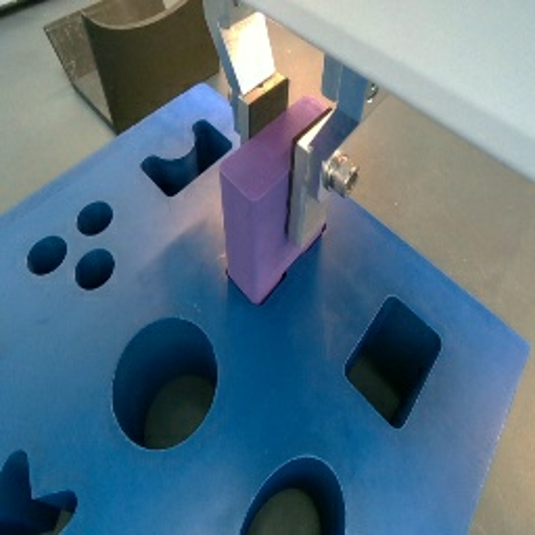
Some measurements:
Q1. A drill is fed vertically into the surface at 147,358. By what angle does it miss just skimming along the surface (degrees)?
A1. 1

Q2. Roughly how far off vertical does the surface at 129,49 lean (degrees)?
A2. 1

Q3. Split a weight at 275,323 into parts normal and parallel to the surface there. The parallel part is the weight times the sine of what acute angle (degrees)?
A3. 1

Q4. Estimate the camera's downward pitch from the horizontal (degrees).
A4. 53

